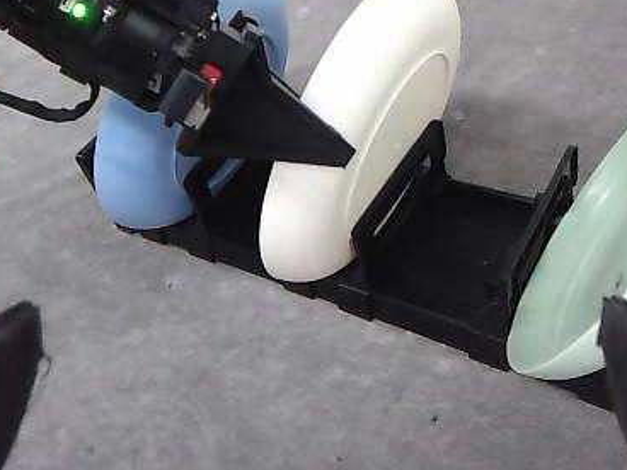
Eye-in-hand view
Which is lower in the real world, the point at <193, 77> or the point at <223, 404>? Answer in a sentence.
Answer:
The point at <223, 404> is lower.
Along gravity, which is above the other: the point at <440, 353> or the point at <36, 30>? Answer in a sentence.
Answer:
It's the point at <36, 30>.
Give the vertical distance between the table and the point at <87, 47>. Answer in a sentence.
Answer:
Its height is 23.1 centimeters.
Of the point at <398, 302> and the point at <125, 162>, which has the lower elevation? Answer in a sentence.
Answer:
It's the point at <398, 302>.
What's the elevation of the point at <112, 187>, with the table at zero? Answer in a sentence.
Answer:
Its height is 10.5 centimeters.
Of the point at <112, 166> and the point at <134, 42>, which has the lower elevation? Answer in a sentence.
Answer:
It's the point at <112, 166>.
